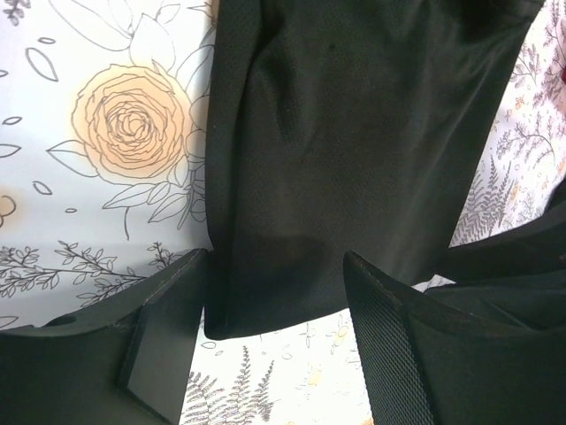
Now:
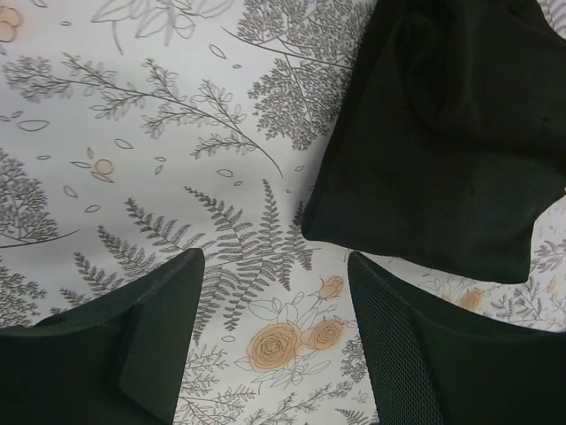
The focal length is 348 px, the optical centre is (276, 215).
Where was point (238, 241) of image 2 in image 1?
[206, 408]
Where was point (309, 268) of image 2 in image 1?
[268, 419]
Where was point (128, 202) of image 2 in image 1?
hidden
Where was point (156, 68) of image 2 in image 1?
[162, 251]
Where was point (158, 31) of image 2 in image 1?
[173, 215]
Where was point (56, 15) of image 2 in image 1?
[61, 202]
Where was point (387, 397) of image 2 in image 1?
on the gripper
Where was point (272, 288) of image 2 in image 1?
out of view
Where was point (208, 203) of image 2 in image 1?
hidden
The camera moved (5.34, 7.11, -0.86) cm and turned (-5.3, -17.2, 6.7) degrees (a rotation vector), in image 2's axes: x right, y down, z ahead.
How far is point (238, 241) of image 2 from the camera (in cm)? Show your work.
Same point in image 1: (206, 408)
Lens distortion: small
Without the rotation = (206, 408) rotated by (5.3, 17.2, -6.7) degrees = (332, 367)
Parallax in y = 367 - 241 = 126 px
Pixels from centre = 367 - 215 = 152 px
Depth = (focal length × move down - pixels from centre × move ahead) / parallax = (348 × 7.11 - 152 × (-0.86)) / 126 = (2474.28 - (-130.72)) / 126 = 2605 / 126 = 20.7 cm
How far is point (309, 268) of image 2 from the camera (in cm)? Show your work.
Same point in image 1: (268, 419)
Lens distortion: small
Without the rotation = (268, 419) rotated by (5.3, 17.2, -6.7) degrees = (395, 380)
Parallax in y = 380 - 268 = 112 px
Pixels from centre = 380 - 215 = 165 px
Depth = (focal length × move down - pixels from centre × move ahead) / parallax = (348 × 7.11 - 165 × (-0.86)) / 112 = (2474.28 - (-141.9)) / 112 = 2616.18 / 112 = 23.4 cm
